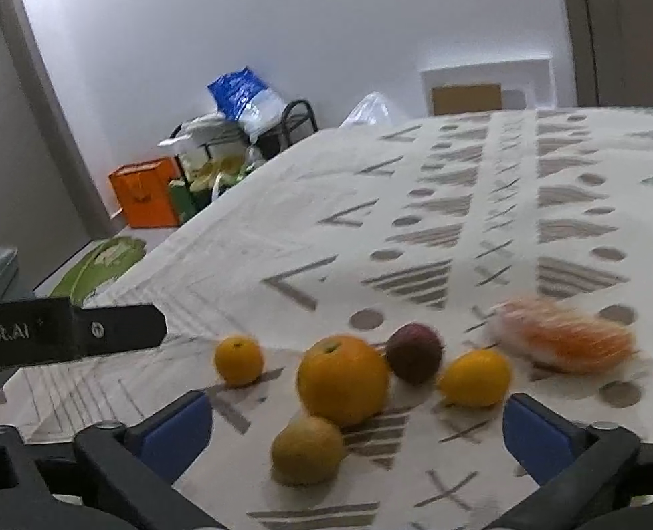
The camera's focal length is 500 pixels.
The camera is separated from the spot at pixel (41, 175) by 240 cm.
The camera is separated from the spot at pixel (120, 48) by 215 cm.
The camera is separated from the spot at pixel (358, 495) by 17 cm.
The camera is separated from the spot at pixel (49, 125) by 233 cm.
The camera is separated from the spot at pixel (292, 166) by 50 cm.
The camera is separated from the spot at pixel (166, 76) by 213 cm.
